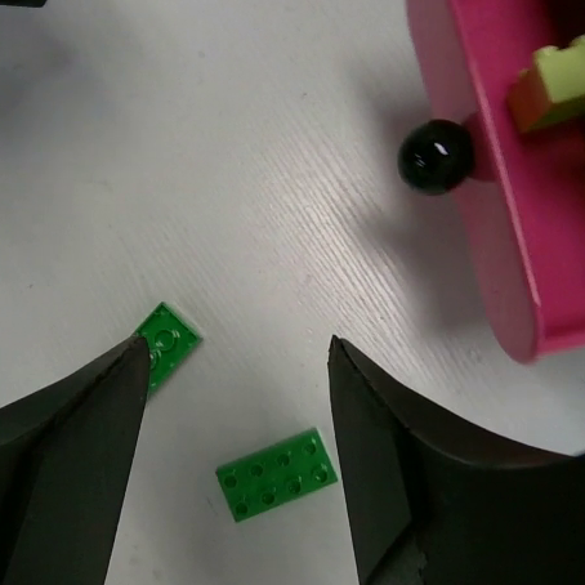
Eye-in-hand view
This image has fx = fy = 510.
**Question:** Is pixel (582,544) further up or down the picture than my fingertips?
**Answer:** down

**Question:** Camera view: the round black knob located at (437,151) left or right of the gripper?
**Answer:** right

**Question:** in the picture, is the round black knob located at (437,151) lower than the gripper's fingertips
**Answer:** no

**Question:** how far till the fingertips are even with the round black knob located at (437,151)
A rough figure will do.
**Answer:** 3in

